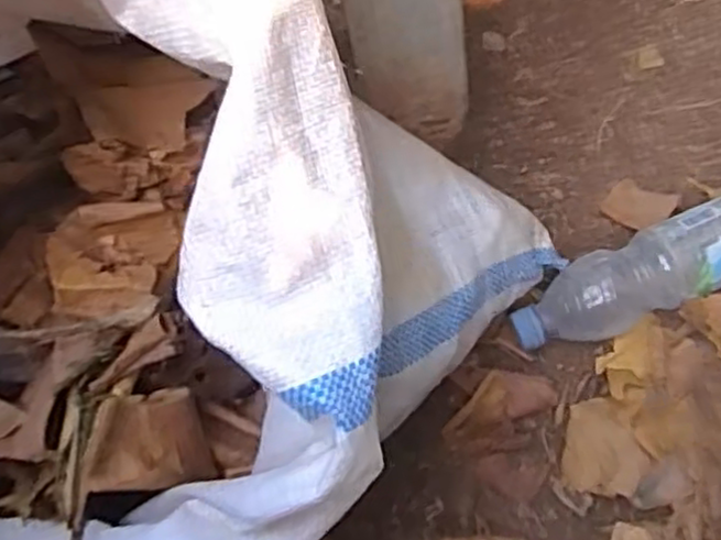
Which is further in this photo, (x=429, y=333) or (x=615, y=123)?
(x=615, y=123)

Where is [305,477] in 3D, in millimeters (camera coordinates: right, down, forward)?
(-22, 92, 360)

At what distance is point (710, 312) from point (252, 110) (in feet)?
1.240

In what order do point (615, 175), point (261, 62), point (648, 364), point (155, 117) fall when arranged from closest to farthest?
point (261, 62)
point (155, 117)
point (648, 364)
point (615, 175)

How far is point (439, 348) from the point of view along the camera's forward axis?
48.6 centimetres

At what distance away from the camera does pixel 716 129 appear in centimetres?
65.3

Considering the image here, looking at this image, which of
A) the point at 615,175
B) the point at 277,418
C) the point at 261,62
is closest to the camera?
the point at 261,62

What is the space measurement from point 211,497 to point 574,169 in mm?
417

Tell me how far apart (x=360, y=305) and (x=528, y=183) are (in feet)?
1.192

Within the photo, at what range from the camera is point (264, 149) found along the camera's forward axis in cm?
33.3

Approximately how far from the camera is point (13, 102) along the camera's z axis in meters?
0.525

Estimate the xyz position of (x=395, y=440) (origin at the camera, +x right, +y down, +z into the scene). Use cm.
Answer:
(2.8, 12.3, 56.8)

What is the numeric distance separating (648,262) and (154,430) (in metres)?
0.347

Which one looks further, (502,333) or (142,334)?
(502,333)

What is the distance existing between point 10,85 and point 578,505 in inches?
17.98

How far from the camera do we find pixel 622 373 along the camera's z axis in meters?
0.556

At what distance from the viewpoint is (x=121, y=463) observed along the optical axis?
1.421ft

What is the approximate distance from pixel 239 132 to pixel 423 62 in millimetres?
225

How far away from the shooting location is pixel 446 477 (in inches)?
22.10

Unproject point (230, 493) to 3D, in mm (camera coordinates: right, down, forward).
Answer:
(-59, 106, 396)

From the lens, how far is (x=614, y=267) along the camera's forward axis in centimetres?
55.6

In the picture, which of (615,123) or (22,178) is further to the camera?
(615,123)

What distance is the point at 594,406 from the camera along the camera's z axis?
54.6cm
